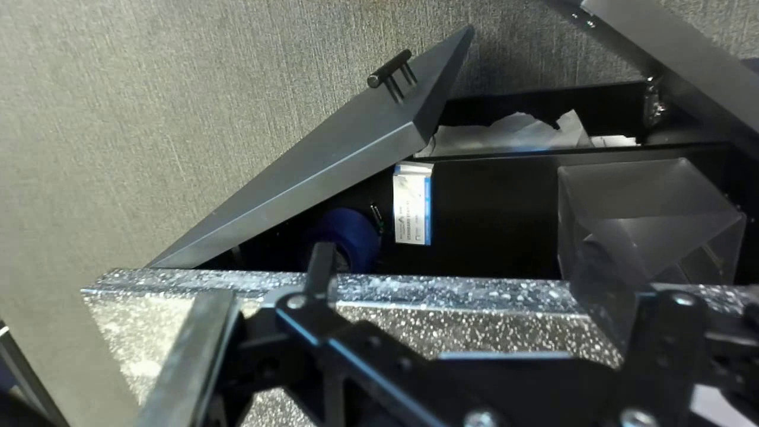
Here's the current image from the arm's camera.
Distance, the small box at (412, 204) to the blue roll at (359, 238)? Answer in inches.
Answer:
The distance is about 3.8 in.
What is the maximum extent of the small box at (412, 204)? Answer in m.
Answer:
I make the small box at (412, 204) about 0.129 m.
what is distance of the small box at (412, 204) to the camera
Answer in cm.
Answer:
Its depth is about 64.4 cm.
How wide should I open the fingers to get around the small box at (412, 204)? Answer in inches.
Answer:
Around 2.2 in across.
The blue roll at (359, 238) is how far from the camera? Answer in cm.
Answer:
66.3 cm from the camera.
